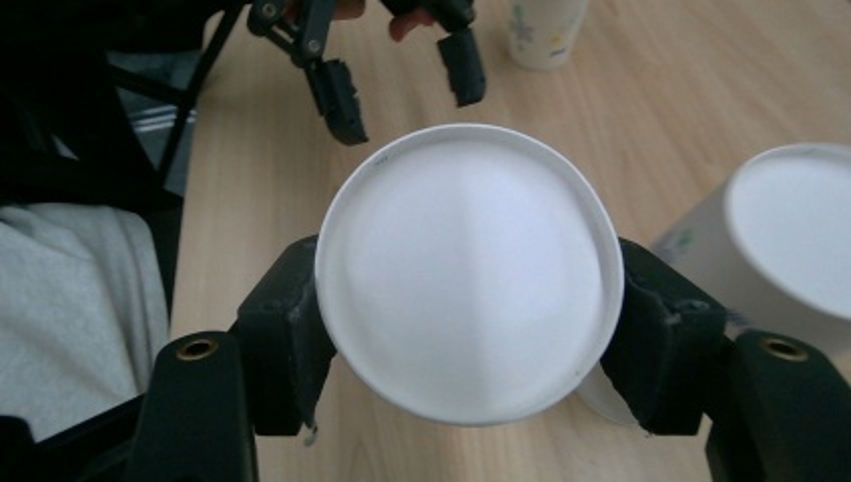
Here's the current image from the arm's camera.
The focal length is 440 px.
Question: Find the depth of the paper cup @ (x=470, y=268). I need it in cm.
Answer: It's 8.1 cm away.

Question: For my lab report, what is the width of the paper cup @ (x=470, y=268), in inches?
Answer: Somewhere near 2.2 in.

